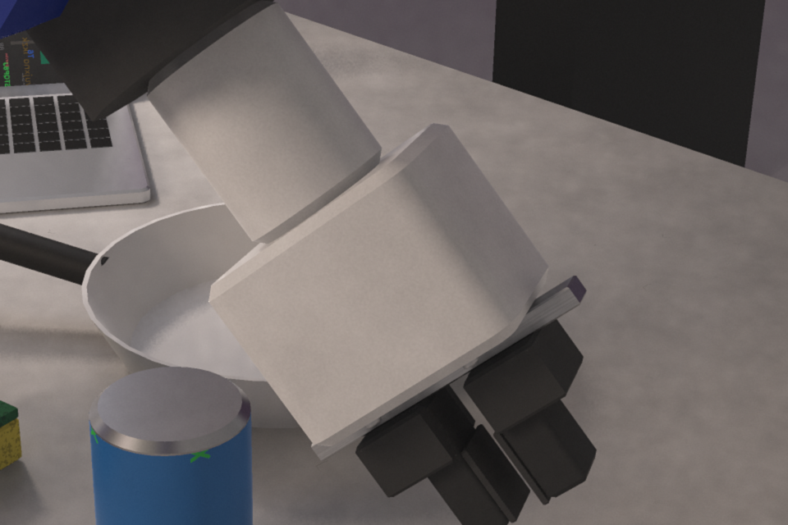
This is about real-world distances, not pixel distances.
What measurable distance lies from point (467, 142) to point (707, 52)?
4.287 feet

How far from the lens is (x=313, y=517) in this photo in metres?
0.908

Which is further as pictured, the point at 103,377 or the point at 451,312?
the point at 103,377

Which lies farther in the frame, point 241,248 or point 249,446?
point 241,248

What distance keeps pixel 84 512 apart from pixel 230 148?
1.612 feet

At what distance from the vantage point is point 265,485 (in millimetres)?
933

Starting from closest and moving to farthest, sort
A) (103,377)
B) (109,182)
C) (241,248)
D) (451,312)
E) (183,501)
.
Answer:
(451,312), (183,501), (103,377), (241,248), (109,182)

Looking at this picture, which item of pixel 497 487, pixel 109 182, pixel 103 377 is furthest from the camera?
pixel 109 182

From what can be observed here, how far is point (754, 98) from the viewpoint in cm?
320.4

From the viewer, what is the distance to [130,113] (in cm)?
137.6

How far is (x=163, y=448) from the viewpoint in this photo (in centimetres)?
76.6

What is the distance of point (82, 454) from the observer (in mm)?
956

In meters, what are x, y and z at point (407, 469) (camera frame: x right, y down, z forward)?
(0.004, 0.058, 0.483)

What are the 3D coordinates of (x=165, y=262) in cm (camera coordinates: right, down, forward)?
(-14.7, 0.0, 111.9)

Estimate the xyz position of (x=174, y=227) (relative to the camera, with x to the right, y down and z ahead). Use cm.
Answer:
(-14.3, -2.3, 112.7)

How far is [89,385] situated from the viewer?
1022 millimetres

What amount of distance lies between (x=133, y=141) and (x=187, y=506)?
0.588 m

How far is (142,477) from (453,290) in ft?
1.181

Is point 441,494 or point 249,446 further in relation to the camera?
point 249,446

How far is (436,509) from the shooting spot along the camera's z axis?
36.11 inches

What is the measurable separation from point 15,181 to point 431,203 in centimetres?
85.3

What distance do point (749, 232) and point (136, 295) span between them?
439 mm

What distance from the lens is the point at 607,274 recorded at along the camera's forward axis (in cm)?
116.7
